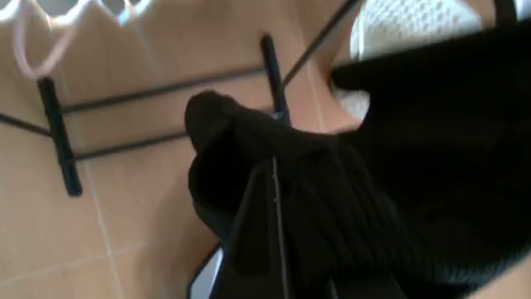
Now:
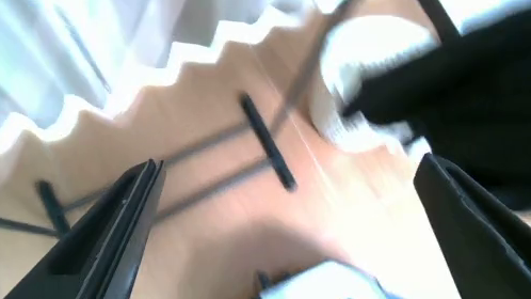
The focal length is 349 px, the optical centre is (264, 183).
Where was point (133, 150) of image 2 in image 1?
[141, 66]
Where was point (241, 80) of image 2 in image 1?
[268, 18]
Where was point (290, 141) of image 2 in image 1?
[301, 95]
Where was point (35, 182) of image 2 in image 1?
[40, 78]
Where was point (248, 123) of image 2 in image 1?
[264, 68]
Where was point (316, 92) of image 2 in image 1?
[341, 46]
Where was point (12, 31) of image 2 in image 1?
out of view
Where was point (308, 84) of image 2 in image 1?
[337, 40]
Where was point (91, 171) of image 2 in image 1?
[94, 78]
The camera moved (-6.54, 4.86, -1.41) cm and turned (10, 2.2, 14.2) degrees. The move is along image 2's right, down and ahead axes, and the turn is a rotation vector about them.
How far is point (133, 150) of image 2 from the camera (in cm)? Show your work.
In image 1: (141, 66)
Lens distortion: small
Without the rotation = (141, 66) rotated by (-10, -2.2, -14.2) degrees = (113, 163)
Shift in x = 113 - 133 = -20 px
Pixels from centre = 113 - 264 = -151 px
Depth = (focal length * move right - pixels from centre * move ahead) / shift = (349 * (-6.54) - (-151) * (-1.41)) / (-20) = (-2282.46 - 212.91) / (-20) = -2495.37 / (-20) = 124.8 cm
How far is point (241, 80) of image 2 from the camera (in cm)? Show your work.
In image 1: (268, 18)
Lens distortion: small
Without the rotation = (268, 18) rotated by (-10, -2.2, -14.2) degrees = (224, 92)
Shift in x = 224 - 241 = -17 px
Pixels from centre = 224 - 264 = -40 px
Depth = (focal length * move right - pixels from centre * move ahead) / shift = (349 * (-6.54) - (-40) * (-1.41)) / (-17) = (-2282.46 - 56.4) / (-17) = -2338.86 / (-17) = 137.6 cm
